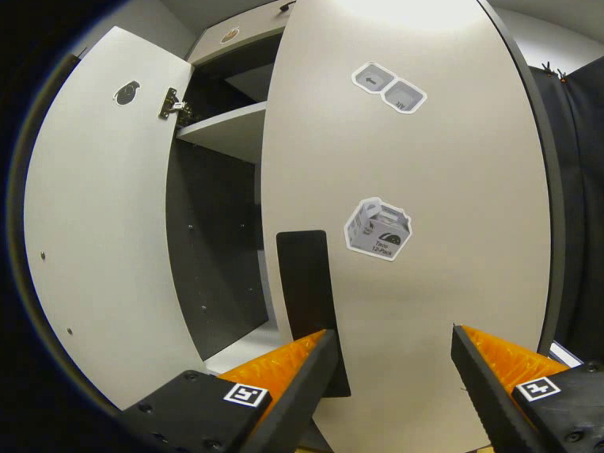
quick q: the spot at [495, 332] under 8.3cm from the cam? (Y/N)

N.

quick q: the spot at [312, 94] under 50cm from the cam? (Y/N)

Y.

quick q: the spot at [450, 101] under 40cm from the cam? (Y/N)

Y.

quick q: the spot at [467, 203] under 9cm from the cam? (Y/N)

N.

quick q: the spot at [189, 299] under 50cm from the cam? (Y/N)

Y.

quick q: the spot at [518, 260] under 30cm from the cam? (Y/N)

Y.

